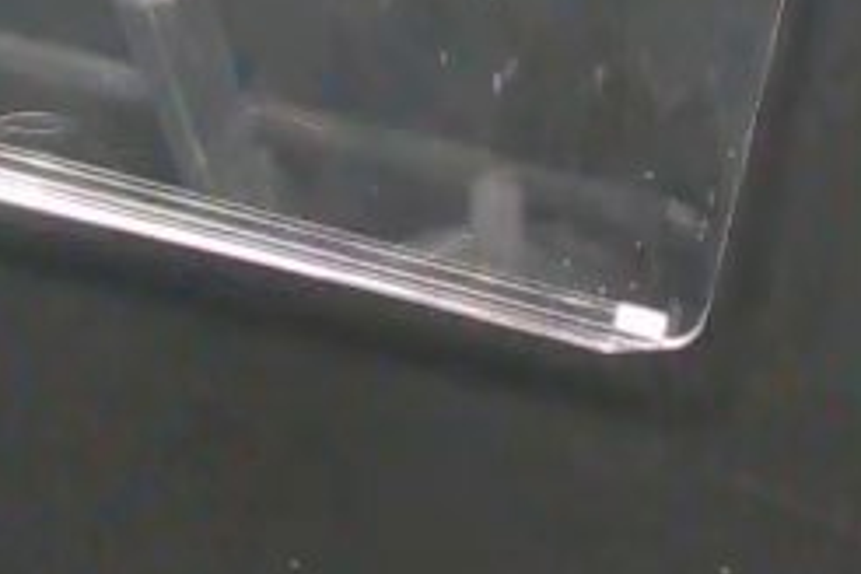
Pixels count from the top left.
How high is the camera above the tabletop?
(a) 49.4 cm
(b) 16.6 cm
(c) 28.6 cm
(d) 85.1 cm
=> c
